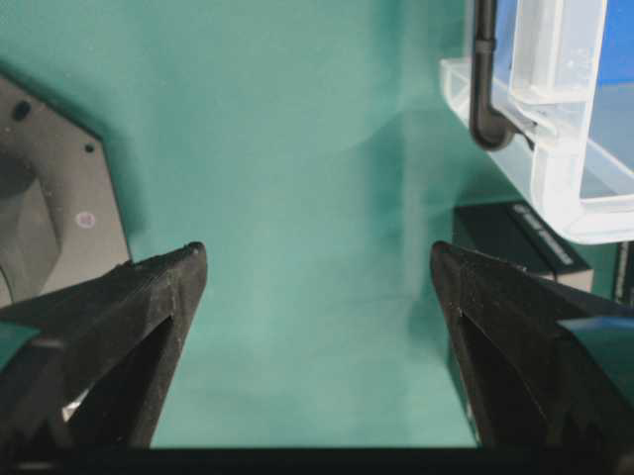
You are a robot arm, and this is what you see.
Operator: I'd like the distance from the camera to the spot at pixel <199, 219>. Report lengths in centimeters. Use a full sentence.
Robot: The spot at pixel <199, 219> has a depth from the camera of 39.4 cm.
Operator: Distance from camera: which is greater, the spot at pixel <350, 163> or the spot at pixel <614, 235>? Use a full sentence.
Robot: Of the spot at pixel <350, 163> and the spot at pixel <614, 235>, the one farther from the camera is the spot at pixel <350, 163>.
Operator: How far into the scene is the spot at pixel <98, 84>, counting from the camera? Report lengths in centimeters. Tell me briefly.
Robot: The spot at pixel <98, 84> sits 34.7 cm from the camera.
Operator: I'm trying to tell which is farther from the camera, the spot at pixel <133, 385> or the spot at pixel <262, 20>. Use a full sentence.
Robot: Comparing how far the spot at pixel <133, 385> and the spot at pixel <262, 20> are from the camera, the farther is the spot at pixel <262, 20>.
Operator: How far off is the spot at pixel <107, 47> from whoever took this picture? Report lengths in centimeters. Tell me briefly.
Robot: The spot at pixel <107, 47> sits 33.8 cm from the camera.
